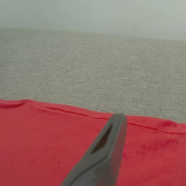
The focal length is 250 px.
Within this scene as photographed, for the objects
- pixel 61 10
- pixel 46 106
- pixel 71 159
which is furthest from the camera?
pixel 61 10

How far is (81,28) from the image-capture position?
59.6 centimetres

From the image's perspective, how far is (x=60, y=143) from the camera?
222mm

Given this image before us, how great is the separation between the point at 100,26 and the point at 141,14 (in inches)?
3.88

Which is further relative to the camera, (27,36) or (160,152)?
(27,36)

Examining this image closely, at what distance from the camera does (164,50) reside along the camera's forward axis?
13.19 inches

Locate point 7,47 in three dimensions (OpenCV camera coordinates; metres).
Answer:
(-0.113, -0.062, 0.392)

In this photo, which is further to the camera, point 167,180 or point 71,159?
point 71,159

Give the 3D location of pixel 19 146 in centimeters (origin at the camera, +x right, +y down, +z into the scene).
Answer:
(-5.9, 4.5, 23.1)

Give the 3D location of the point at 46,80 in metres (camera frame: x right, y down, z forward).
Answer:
(-0.049, -0.013, 0.304)

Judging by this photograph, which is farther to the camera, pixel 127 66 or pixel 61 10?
pixel 61 10

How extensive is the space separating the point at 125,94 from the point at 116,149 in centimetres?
17.1

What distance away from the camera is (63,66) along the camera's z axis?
32.6 cm

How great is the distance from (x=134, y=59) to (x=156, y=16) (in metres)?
0.235

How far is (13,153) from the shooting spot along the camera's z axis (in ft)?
0.738

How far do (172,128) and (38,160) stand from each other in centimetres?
11.2

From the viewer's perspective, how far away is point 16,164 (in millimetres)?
215

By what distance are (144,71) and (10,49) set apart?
7.61 inches

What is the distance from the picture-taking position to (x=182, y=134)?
200 mm

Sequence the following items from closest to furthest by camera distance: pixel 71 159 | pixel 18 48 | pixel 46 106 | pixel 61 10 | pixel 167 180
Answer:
pixel 167 180 < pixel 71 159 < pixel 46 106 < pixel 18 48 < pixel 61 10

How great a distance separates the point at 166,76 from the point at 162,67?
2.2cm

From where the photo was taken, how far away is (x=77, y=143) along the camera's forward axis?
21.8 cm

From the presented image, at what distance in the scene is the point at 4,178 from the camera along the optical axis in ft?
0.682
